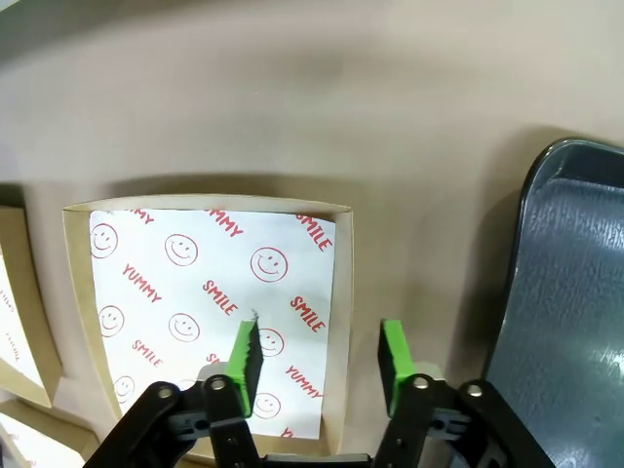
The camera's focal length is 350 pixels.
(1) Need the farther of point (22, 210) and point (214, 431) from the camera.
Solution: point (22, 210)
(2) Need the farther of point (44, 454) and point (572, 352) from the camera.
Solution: point (44, 454)
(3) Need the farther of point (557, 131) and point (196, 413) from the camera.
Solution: point (557, 131)
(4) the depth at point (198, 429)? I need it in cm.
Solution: 9.0
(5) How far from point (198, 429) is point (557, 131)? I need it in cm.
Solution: 19.4
